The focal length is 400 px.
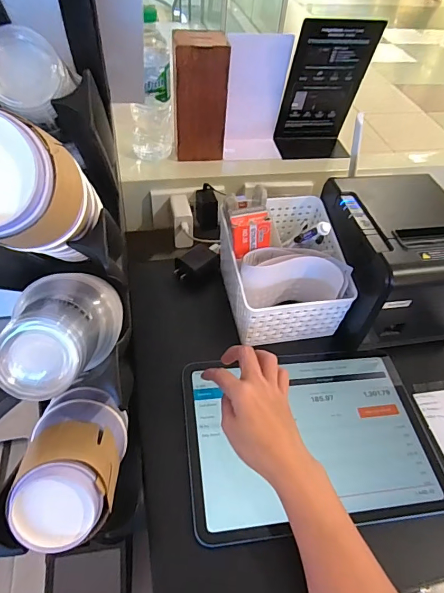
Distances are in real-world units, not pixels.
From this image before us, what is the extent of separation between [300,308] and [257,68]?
40.1 cm

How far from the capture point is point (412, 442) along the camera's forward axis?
409 mm

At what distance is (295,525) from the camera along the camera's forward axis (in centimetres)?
31.8

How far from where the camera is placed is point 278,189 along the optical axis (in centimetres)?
65.2

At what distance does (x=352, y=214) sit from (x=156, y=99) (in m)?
0.337

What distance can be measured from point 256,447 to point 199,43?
51.2 centimetres

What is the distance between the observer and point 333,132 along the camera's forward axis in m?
0.724

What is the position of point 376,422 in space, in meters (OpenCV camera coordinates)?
(0.163, 0.133, 0.420)

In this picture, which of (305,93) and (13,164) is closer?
(13,164)

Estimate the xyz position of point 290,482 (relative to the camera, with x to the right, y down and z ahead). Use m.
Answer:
(0.056, 0.150, 0.323)

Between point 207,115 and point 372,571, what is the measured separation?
585 millimetres

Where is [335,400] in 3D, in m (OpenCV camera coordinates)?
(0.124, 0.113, 0.434)

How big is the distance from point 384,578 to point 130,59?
538mm

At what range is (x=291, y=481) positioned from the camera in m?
0.323

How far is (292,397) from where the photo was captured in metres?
0.430

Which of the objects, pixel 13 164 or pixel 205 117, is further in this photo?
pixel 205 117

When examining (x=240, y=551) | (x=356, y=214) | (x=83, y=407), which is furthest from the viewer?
(x=356, y=214)

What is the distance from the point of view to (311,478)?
0.325m

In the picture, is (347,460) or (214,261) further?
(214,261)

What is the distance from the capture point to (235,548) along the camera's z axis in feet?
1.116

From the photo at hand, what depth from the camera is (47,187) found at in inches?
8.07

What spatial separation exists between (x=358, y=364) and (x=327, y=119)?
17.68 inches

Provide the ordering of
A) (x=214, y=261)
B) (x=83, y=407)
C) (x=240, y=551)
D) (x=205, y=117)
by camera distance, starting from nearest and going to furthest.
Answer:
1. (x=240, y=551)
2. (x=83, y=407)
3. (x=214, y=261)
4. (x=205, y=117)
